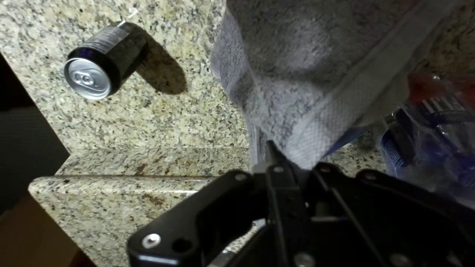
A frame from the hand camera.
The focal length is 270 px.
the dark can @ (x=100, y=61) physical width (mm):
67
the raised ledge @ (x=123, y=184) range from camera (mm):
475
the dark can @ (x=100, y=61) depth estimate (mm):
312
